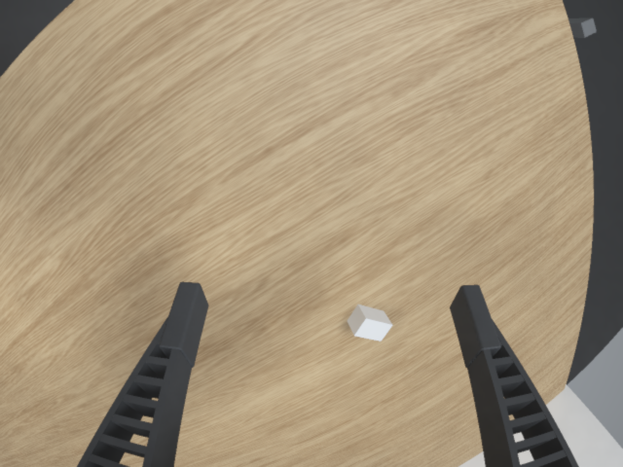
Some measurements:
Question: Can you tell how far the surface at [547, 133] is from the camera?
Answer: roughly 24.1 cm

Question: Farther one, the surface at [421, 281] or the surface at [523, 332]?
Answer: the surface at [523, 332]

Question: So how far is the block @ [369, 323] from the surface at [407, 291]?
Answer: roughly 4.9 cm

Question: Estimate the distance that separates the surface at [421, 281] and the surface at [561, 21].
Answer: roughly 29.3 cm

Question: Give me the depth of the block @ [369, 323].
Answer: roughly 25.4 cm

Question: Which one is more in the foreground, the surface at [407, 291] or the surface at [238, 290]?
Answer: the surface at [238, 290]

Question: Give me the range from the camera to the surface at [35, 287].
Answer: roughly 19.6 cm

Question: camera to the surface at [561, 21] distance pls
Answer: roughly 19.5 cm

